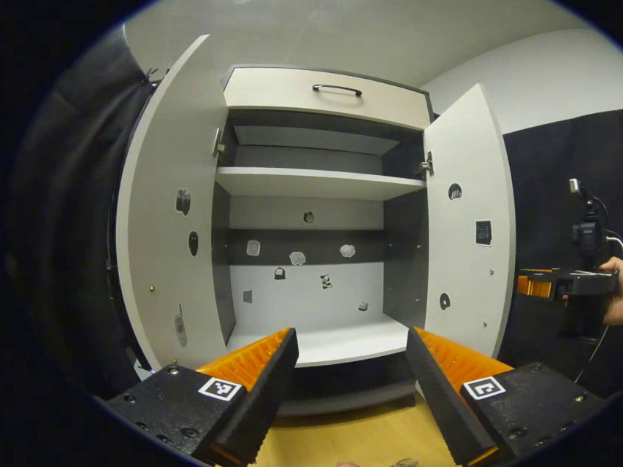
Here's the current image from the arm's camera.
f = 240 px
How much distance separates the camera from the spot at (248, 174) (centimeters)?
45 cm from the camera.
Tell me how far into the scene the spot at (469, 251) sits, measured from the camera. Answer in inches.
It's 13 in away.
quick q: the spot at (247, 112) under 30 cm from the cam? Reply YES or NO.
NO
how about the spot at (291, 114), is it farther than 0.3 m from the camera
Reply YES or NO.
YES
